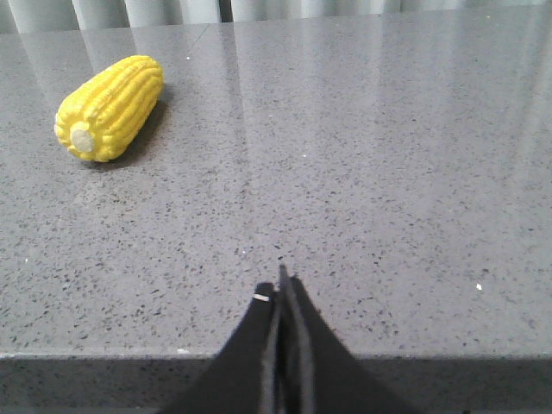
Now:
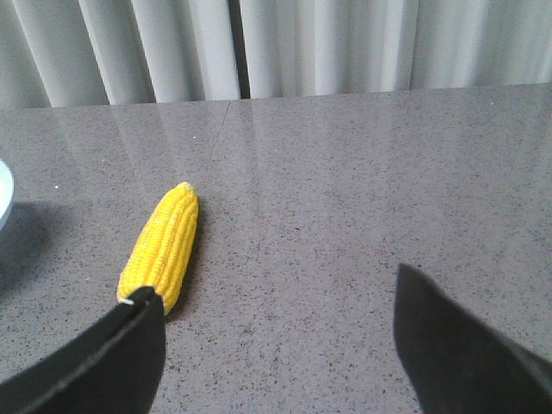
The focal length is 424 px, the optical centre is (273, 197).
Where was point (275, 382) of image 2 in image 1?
[241, 208]
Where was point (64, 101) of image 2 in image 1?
[32, 29]
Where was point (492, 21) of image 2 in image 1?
out of view
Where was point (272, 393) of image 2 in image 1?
[236, 216]
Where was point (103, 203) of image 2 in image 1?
[59, 90]
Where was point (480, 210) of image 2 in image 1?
[481, 81]
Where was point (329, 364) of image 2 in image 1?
[307, 192]
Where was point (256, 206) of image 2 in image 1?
[231, 88]
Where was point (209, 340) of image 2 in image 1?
[164, 179]
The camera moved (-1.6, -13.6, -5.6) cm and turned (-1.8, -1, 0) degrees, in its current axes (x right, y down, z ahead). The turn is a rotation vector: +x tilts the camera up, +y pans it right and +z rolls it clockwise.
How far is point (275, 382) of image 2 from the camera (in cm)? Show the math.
Match in image 1: (241, 208)
Lens distortion: small
With the camera's turn undone = (241, 208) rotated by (1.8, 1, 0) degrees = (248, 195)
Parallax in y = 195 - 382 = -187 px
Pixels from centre = 195 - 197 = -2 px
Depth = (focal length × move down - pixels from centre × move ahead) / parallax = (424 × (-13.6) - (-2) × (-5.6)) / (-187) = (-5766.4 - 11.2) / (-187) = -5777.6 / (-187) = 30.9 cm
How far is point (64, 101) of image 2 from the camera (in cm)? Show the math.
Match in image 1: (32, 29)
Lens distortion: small
With the camera's turn undone = (32, 29) rotated by (1.8, 1, 0) degrees = (39, 15)
Parallax in y = 15 - 101 = -86 px
Pixels from centre = 15 - 197 = -182 px
Depth = (focal length × move down - pixels from centre × move ahead) / parallax = (424 × (-13.6) - (-182) × (-5.6)) / (-86) = (-5766.4 - 1019.2) / (-86) = -6785.6 / (-86) = 78.9 cm
